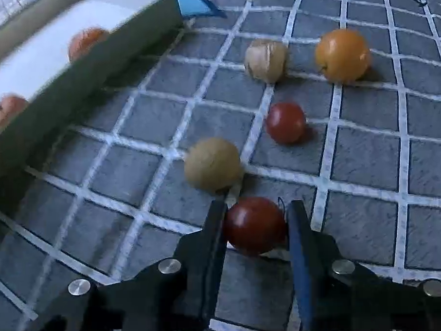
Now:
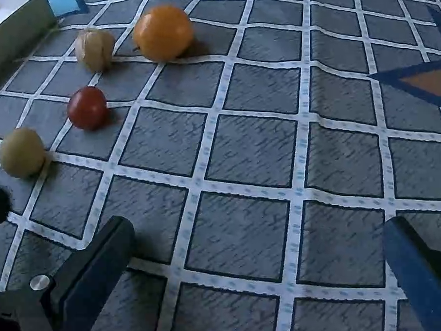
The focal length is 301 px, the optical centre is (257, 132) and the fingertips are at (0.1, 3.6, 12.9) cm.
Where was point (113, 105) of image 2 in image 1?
[304, 121]
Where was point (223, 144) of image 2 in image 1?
[417, 164]
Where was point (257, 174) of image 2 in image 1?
out of view
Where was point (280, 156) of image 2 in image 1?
out of view
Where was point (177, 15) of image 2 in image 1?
[360, 41]
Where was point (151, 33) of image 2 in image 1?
[341, 56]
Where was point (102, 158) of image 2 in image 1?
[312, 173]
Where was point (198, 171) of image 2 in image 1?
[402, 187]
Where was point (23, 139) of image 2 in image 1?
[225, 150]
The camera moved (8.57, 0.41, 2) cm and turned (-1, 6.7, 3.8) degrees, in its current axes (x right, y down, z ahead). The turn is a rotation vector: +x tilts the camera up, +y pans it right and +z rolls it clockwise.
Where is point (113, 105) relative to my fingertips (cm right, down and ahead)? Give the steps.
In image 1: (304, 121)
Lens distortion: too large to triangulate
Estimated depth: about 15.2 cm
Right of the camera: about -7.9 cm
Down from the camera: about -1.5 cm
Offset = (right, down, depth) - fingertips = (-7.9, -1.5, 15.2) - (0.1, 3.6, 12.9) = (-8.0, -5.1, 2.3) cm
Would closing now pinch that exact spot? no
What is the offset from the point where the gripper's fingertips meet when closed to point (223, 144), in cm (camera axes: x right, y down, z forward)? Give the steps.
In image 1: (417, 164)
Lens distortion: too large to triangulate
Estimated depth: about 13.6 cm
Right of the camera = (x - centre x) * depth / focal length = (223 - 257) * 13.6 / 301 = -1.5 cm
Down from the camera = (y - centre y) * depth / focal length = (144 - 132) * 13.6 / 301 = 0.5 cm
Offset = (right, down, depth) - fingertips = (-1.5, 0.5, 13.6) - (0.1, 3.6, 12.9) = (-1.6, -3.1, 0.7) cm
Would closing now pinch that exact spot? no
